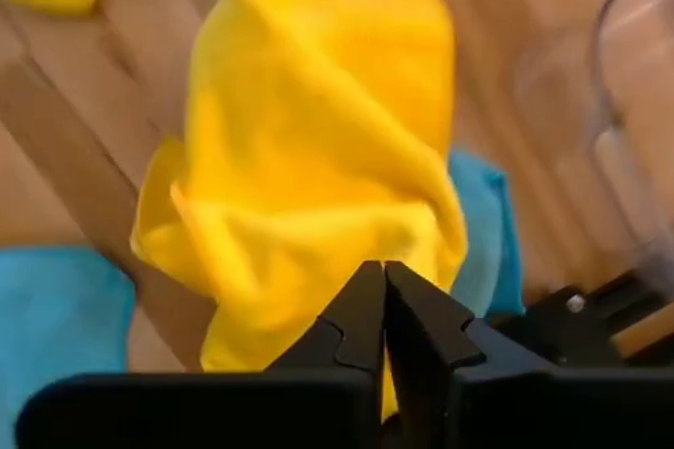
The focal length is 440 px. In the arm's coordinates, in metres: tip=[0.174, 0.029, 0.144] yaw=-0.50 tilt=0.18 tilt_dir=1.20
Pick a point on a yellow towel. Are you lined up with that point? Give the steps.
Yellow towel: at (310, 189)
Spot straight below the gripper: (373, 213)
Gap right in the image ≈ -0.028 m
Gap up in the image ≈ 0.009 m
Image right, in the arm's axes = (cos(yaw), sin(yaw)) = (cos(-0.50), sin(-0.50)) = (0.878, -0.479)
Image up, in the arm's axes = (-sin(yaw), cos(yaw)) = (0.479, 0.878)
Move = gap right * image right + gap up * image up = -0.028 * (0.878, -0.479) + 0.009 * (0.479, 0.878) = (-0.020, 0.021) m
Target = tip + move = (0.174, 0.029) + (-0.020, 0.021) = (0.154, 0.050) m
Length of the move = sqrt((-0.020)^2 + 0.021^2) = 0.029 m
Lined up (within 0.02 m)? 0.029 >= 0.02, so no
